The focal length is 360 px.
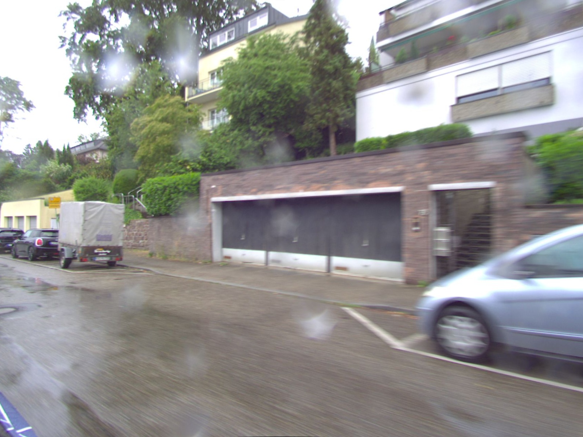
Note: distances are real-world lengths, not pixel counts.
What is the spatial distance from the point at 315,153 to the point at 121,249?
48.0 ft

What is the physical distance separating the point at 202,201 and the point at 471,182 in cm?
961

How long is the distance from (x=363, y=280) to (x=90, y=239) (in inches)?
362

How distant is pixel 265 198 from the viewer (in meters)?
11.9

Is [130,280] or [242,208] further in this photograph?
[242,208]

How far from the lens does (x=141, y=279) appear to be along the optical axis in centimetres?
1100

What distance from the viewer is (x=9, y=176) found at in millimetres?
37778

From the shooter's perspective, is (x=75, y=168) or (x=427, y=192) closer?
(x=427, y=192)

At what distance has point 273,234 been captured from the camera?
12436 mm

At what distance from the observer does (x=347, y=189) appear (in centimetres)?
998

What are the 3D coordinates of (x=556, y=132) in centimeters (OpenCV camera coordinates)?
(1069, -338, 1489)

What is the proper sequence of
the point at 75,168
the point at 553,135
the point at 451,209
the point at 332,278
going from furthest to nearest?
the point at 75,168
the point at 553,135
the point at 332,278
the point at 451,209

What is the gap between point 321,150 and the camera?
24857 mm

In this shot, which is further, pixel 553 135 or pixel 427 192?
pixel 553 135

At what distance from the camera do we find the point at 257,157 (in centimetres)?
2147

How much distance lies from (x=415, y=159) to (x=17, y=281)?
11.4 m

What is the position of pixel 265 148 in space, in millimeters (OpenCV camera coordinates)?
(-1508, -4045, 21388)

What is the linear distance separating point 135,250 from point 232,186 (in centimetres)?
1025

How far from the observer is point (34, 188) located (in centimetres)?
3771

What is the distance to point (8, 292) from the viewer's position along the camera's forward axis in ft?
27.5

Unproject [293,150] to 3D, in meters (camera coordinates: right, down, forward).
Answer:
(0.10, -4.36, 24.11)

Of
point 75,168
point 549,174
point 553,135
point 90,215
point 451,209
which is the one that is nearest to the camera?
point 549,174

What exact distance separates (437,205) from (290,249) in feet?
15.9
